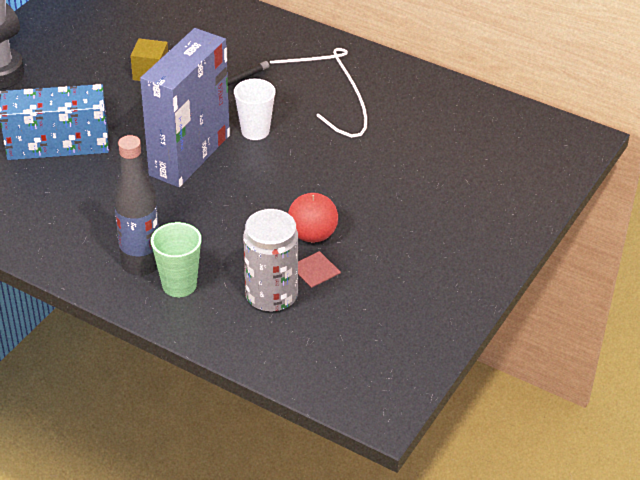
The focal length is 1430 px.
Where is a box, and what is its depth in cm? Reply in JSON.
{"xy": [54, 122], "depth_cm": 227.1}
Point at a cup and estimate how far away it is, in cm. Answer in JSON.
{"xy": [177, 257], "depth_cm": 202.4}
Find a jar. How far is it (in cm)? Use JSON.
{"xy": [271, 260], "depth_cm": 199.7}
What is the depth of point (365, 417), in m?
1.935
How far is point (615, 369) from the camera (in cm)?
302.4
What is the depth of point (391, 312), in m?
2.078
